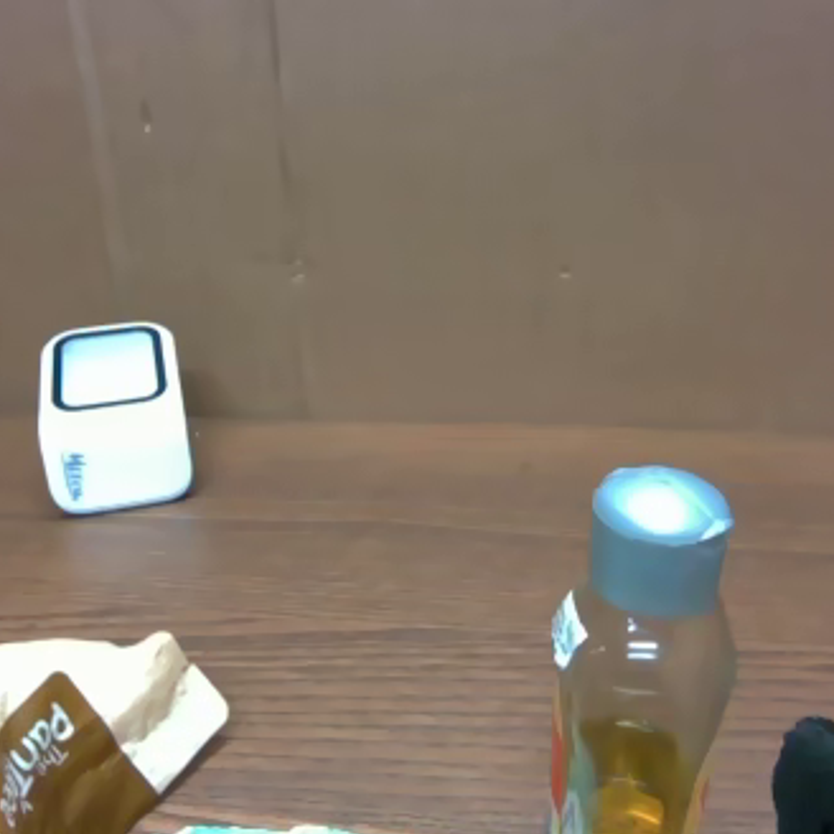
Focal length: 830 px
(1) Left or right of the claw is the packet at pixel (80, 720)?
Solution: left
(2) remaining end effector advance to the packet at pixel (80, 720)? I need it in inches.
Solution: 6.3 inches
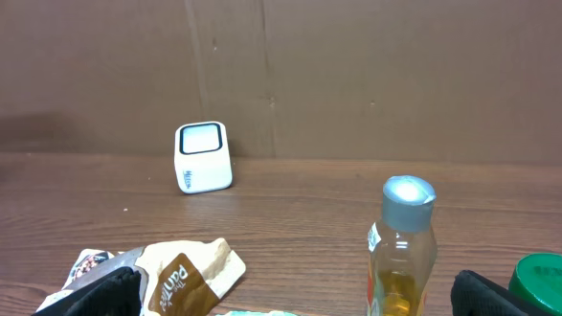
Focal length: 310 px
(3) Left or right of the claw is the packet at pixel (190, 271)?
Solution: left
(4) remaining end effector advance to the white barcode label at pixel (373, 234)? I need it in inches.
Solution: 4.0 inches
